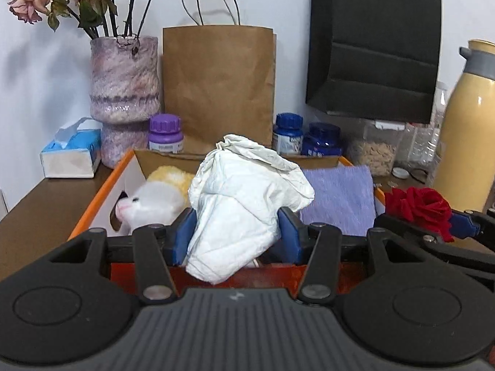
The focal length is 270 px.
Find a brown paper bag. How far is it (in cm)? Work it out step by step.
Position in the image: (218, 70)
Edges: (162, 67), (274, 69)
Span in the image = sqrt((274 - 162)^2 + (69 - 67)^2) = 112 px
True span ≈ 20.5 cm
Depth = focal length * true span / span in the image = 270 * 20.5 / 112 = 49.4 cm
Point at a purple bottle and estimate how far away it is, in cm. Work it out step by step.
Position in the image: (166, 134)
Edges: (149, 131), (183, 134)
Span in the image = sqrt((183 - 149)^2 + (134 - 131)^2) = 34 px
True span ≈ 5.7 cm
Depth = focal length * true span / span in the image = 270 * 5.7 / 34 = 45.3 cm
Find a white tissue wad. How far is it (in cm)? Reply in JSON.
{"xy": [242, 182], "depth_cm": 14.8}
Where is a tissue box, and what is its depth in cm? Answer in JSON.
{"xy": [79, 159], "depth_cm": 40.6}
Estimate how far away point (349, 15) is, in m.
0.401
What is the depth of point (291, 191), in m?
0.163
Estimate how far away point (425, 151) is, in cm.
59.3
